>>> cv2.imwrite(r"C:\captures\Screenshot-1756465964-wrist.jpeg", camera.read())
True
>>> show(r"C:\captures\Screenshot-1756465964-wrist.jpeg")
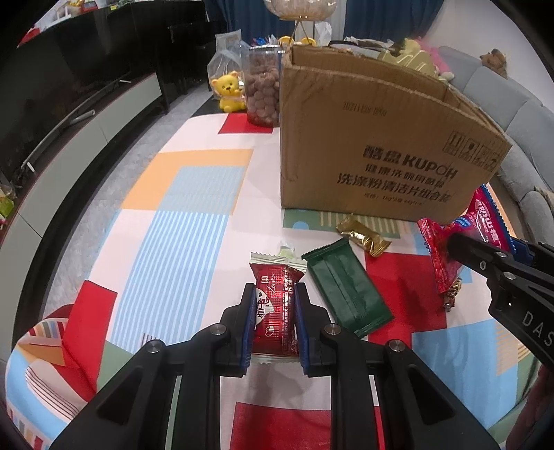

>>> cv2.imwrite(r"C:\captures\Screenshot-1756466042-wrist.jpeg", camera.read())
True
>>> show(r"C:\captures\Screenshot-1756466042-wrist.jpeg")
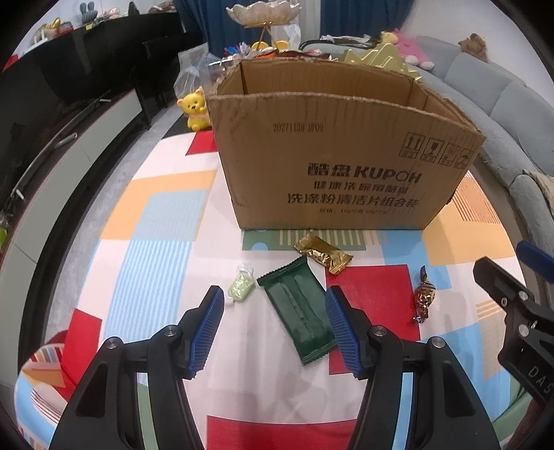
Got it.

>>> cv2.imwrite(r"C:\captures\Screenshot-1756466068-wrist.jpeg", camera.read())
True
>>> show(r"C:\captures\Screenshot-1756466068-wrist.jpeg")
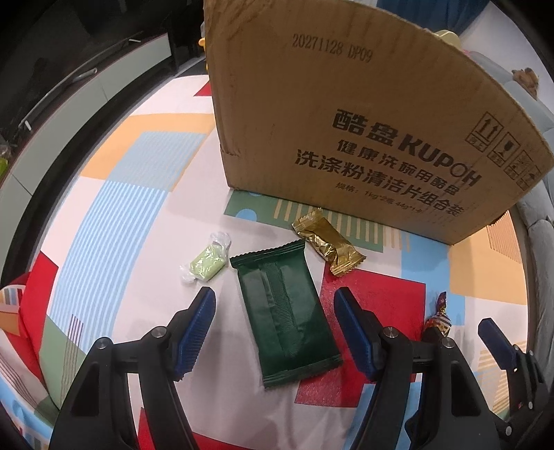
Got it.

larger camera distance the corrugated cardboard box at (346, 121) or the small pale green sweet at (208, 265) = small pale green sweet
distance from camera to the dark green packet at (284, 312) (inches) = 5.1
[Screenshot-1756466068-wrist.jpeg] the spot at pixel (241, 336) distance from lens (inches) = 5.1
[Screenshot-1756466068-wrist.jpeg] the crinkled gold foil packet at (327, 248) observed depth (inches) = 5.9
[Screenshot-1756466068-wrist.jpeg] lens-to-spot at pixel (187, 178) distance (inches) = 7.2
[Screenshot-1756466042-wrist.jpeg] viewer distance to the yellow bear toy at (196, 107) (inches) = 13.6
